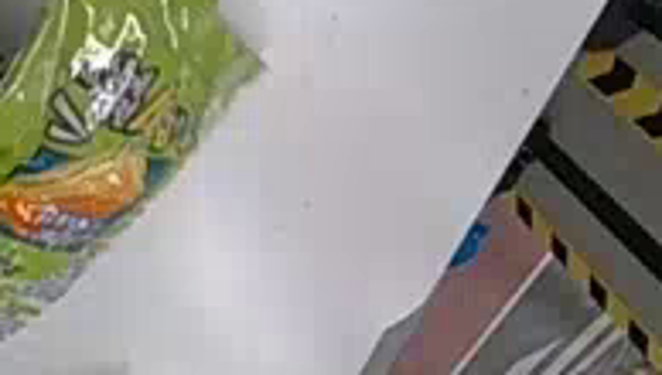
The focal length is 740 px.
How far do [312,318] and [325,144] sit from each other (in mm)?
247

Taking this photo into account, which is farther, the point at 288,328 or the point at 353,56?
the point at 288,328

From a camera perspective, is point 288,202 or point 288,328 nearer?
point 288,202

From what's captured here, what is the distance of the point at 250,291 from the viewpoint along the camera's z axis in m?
0.515

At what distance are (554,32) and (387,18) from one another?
154 mm

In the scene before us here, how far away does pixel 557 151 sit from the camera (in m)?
1.640

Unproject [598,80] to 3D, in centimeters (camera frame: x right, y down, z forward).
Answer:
(81.4, -33.6, 242.9)

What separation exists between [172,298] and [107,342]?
5.1 cm

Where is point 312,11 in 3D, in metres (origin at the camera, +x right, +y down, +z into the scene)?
(-0.009, -0.078, 0.327)

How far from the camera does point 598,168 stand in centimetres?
254.4

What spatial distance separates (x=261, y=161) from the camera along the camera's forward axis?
397 millimetres

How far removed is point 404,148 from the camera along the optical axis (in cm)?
47.6

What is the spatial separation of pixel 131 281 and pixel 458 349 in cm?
440.8

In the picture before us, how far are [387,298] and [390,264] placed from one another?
0.075 metres

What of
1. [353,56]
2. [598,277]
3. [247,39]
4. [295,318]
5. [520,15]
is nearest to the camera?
[247,39]

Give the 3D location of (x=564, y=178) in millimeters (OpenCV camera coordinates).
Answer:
(476, -19, 1630)

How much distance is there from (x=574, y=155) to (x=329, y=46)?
93.92 inches

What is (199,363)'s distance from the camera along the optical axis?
56.8 centimetres

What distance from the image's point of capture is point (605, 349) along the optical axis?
7.971 m

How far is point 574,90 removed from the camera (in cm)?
253.0

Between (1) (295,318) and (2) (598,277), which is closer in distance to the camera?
(1) (295,318)

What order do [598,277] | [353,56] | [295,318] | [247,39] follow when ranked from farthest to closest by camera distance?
1. [598,277]
2. [295,318]
3. [353,56]
4. [247,39]

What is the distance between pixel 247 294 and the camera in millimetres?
517
